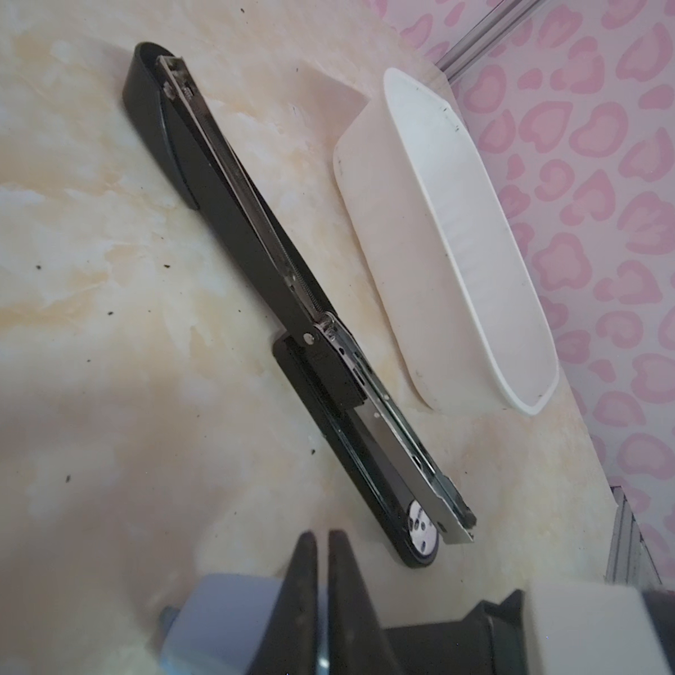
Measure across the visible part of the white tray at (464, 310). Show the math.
Physical size ≈ 20.1 cm
Opposite edges: (379, 96), (502, 407)
Apparent size = √((502 - 379)² + (407 - 96)²) = 334 px
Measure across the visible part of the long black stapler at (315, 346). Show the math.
Physical size ≈ 28.3 cm
Opposite edges: (132, 59), (438, 538)
Apparent size = √((438 - 132)² + (538 - 59)²) = 568 px
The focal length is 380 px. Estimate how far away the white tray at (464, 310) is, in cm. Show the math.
Depth = focal length · physical size / apparent size = 380 · 20.1 / 334 = 22.9 cm
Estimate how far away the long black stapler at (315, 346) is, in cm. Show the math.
Depth = focal length · physical size / apparent size = 380 · 28.3 / 568 = 18.9 cm
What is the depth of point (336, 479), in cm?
20.0
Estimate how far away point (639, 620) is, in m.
0.069
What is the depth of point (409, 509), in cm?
22.0
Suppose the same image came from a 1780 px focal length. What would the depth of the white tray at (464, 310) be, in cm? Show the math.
Depth = focal length · physical size / apparent size = 1780 · 20.1 / 334 = 107.1 cm
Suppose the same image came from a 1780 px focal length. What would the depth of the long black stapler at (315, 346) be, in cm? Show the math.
Depth = focal length · physical size / apparent size = 1780 · 28.3 / 568 = 88.7 cm
